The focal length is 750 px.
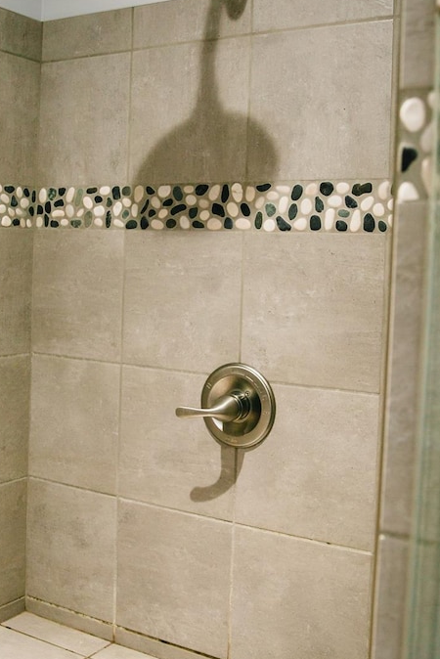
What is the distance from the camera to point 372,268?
4.62 ft

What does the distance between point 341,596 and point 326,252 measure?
0.65m

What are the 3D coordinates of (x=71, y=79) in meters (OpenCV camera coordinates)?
(-0.35, -0.60, 1.74)

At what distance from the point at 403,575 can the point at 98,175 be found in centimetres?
132

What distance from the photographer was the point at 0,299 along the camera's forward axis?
175 centimetres

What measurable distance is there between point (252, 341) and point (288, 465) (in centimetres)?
26

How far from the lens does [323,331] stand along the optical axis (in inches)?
57.6

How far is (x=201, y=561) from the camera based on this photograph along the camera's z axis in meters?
1.63

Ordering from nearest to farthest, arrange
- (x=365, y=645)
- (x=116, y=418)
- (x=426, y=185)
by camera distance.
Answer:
(x=426, y=185), (x=365, y=645), (x=116, y=418)

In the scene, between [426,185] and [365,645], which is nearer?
[426,185]

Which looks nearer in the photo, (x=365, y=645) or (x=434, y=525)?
(x=434, y=525)

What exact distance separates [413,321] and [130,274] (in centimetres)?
117

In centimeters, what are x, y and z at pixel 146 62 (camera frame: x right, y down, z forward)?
(-16, -60, 163)

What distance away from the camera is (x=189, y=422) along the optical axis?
1625 millimetres

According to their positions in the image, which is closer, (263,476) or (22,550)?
(263,476)

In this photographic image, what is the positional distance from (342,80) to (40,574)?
1.35 metres

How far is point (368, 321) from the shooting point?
55.8 inches

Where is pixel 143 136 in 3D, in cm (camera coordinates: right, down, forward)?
(-17, -43, 164)

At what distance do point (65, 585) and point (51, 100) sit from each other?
1.17 m

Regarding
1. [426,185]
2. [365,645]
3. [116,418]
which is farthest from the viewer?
[116,418]

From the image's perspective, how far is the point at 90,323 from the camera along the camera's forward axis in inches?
68.9

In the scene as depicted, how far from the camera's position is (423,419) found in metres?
0.57

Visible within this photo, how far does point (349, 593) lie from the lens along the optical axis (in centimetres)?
147
